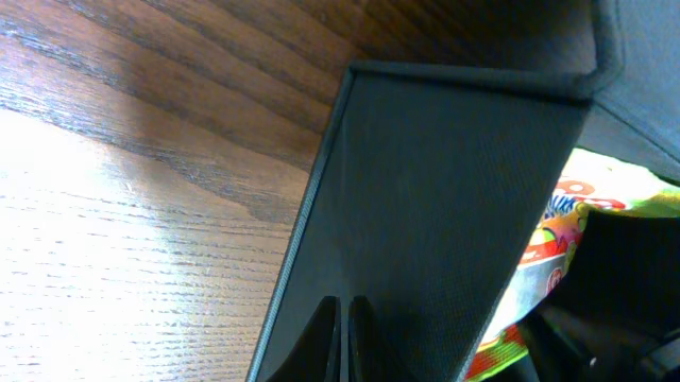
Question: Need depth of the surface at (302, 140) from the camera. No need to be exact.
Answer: About 12cm.

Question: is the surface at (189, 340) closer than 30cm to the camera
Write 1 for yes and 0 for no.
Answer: 1

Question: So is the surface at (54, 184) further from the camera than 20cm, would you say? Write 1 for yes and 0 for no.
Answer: 0

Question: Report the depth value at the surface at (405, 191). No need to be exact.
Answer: Estimated at 9cm.

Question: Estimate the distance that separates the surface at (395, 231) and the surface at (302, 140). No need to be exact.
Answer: 5cm

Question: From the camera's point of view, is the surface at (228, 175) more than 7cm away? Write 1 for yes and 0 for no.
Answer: 1

